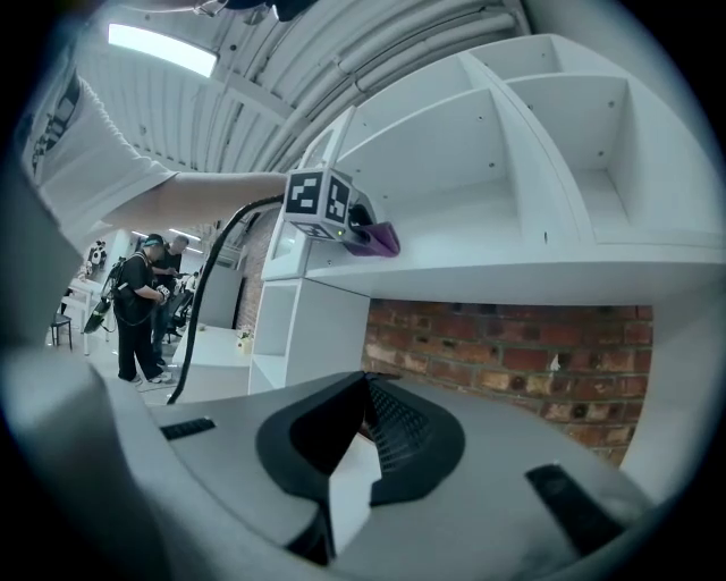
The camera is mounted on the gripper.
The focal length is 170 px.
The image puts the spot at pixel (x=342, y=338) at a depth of 420 millimetres.
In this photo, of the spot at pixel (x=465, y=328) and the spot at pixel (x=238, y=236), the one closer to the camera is the spot at pixel (x=465, y=328).
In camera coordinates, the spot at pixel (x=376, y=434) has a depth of 86 millimetres.
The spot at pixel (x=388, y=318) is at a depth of 551 millimetres.
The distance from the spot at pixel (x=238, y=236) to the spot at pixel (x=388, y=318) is 4479 millimetres.
